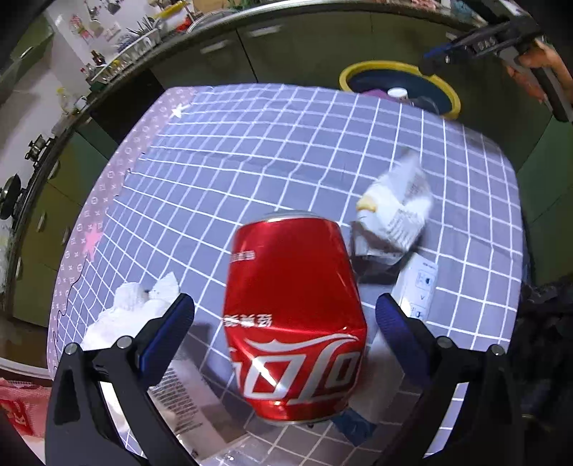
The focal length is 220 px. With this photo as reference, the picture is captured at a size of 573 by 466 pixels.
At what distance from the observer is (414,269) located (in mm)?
118

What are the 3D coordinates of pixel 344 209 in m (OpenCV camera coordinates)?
(0.049, -0.021, 0.171)

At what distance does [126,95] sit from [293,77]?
30.88 inches

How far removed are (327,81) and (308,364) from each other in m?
0.795

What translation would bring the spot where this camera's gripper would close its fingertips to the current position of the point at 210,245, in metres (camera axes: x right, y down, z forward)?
(-0.065, -0.026, 0.059)

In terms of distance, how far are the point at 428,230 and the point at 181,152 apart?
0.295 meters

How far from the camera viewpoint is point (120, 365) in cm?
4.9

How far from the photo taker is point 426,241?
14.4 centimetres

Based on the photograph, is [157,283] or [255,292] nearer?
[255,292]

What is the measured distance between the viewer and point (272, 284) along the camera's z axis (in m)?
0.101

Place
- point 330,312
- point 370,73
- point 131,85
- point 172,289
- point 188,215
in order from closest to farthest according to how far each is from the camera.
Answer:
point 330,312 → point 172,289 → point 188,215 → point 370,73 → point 131,85

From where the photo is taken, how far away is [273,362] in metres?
0.087

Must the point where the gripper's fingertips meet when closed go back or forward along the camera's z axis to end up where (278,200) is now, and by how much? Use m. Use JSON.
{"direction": "forward", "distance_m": 0.059}

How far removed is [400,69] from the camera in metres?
0.324

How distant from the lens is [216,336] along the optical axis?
15.8 centimetres

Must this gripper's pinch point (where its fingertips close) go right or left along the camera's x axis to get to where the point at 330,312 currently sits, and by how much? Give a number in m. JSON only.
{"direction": "right", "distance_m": 0.022}

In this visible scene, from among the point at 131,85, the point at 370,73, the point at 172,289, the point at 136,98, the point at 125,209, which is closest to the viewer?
the point at 172,289

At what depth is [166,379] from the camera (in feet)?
0.310

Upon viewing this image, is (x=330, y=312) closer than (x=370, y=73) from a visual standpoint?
Yes

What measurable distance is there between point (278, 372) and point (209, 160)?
22.7cm

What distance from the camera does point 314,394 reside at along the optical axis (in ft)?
0.260

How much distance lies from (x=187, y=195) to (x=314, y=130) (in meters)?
0.153

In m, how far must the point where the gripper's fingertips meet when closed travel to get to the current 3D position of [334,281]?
0.040

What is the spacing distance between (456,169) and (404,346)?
18.2 centimetres

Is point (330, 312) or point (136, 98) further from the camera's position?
point (136, 98)

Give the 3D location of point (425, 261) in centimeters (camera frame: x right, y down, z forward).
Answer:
(9.0, 1.7, 11.9)

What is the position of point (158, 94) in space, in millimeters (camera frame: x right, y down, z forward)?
(-544, -613, 695)
